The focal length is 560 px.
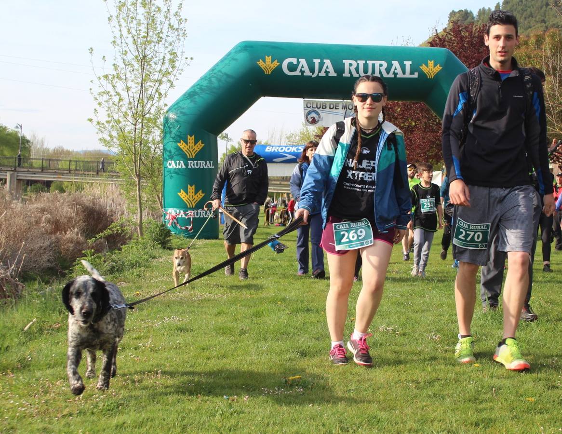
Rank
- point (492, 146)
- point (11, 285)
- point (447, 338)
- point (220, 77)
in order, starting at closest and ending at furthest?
1. point (492, 146)
2. point (447, 338)
3. point (11, 285)
4. point (220, 77)

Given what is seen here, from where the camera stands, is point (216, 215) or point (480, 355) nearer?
point (480, 355)

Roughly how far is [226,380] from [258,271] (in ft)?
19.2

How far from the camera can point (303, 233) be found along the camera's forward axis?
958 cm

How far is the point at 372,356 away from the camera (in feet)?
15.7

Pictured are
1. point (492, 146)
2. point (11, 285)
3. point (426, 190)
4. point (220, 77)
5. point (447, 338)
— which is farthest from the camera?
point (220, 77)

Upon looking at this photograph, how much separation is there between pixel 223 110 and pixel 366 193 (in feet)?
37.4

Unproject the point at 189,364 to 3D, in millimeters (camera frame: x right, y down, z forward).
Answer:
(-751, 1208, 4590)

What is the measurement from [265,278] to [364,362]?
16.1 ft

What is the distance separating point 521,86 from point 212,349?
3395 mm

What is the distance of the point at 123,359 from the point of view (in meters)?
4.75

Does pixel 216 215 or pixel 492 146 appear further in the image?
pixel 216 215

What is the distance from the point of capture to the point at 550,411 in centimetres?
348

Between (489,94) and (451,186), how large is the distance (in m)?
0.77

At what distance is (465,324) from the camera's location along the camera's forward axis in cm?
466

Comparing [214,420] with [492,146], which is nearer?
[214,420]

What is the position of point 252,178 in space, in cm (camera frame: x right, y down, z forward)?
(-45, -63, 905)

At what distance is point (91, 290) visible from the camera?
379cm

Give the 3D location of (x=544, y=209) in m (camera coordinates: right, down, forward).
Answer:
(2.11, -0.06, 4.48)

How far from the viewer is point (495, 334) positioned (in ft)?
17.5

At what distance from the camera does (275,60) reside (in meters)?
14.7

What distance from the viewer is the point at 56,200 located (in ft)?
52.5

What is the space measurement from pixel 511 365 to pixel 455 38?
22.4m
